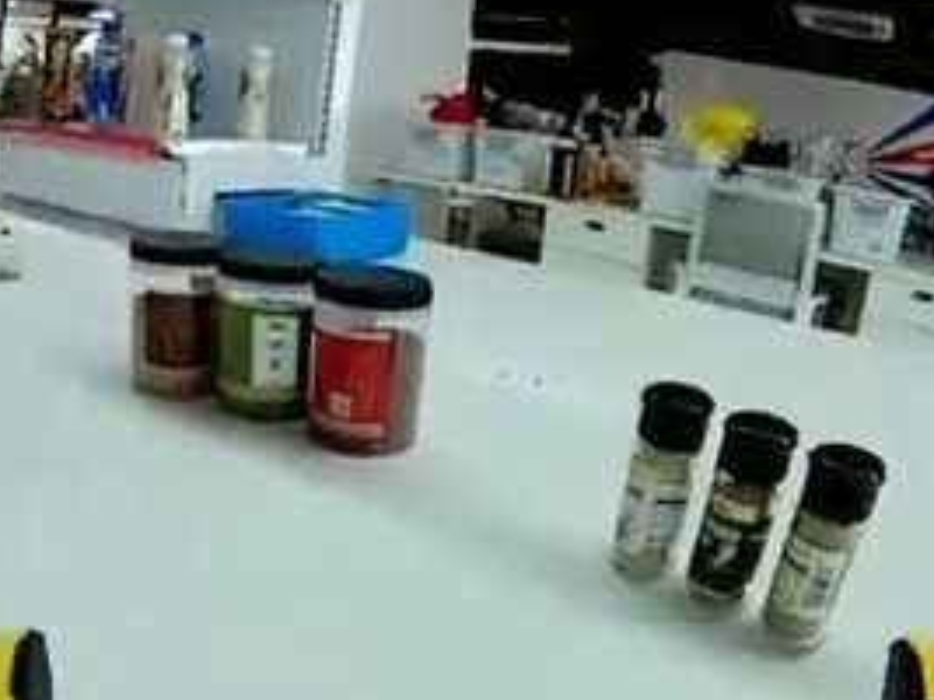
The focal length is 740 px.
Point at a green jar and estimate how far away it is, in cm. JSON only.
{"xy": [267, 292], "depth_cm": 51.5}
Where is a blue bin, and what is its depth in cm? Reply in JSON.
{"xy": [351, 229], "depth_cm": 110.7}
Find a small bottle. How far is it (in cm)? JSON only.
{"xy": [680, 411], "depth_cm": 37.1}
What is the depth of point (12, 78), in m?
4.14
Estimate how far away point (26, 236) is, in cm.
106.4
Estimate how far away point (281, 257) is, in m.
0.55
